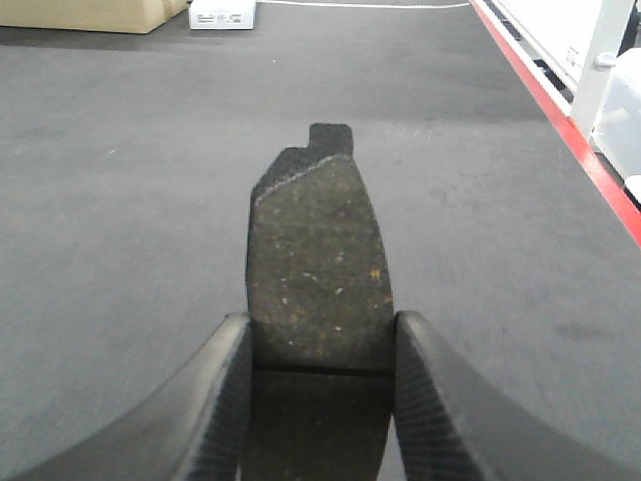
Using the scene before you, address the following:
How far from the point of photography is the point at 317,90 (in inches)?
32.89

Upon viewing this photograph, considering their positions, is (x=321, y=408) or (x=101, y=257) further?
(x=101, y=257)

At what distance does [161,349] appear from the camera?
1.290 feet

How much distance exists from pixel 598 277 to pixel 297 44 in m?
0.774

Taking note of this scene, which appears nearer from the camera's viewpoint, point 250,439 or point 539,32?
point 250,439

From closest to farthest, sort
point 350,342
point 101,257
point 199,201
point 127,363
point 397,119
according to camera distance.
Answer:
point 350,342
point 127,363
point 101,257
point 199,201
point 397,119

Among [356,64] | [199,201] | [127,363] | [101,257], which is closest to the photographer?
[127,363]

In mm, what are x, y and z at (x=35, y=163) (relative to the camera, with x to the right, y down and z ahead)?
(-348, -95, 629)

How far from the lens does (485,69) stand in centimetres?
91.1

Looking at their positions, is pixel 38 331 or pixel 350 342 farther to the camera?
pixel 38 331

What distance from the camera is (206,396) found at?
87 millimetres

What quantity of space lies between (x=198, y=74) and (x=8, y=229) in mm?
478

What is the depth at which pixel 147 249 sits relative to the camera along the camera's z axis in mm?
490

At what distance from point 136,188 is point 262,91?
0.328 m

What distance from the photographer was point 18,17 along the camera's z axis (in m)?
1.081

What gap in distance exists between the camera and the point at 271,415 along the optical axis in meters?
0.121

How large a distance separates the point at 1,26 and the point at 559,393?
127.9 centimetres

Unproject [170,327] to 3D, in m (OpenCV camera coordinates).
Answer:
(-0.119, 0.069, 0.411)

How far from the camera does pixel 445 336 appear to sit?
40.7 cm

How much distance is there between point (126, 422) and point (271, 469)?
0.053 meters

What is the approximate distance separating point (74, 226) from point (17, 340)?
0.152m

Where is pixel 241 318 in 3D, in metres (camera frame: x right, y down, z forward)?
(-0.019, 0.018, 0.121)

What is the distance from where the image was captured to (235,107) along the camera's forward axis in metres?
0.777
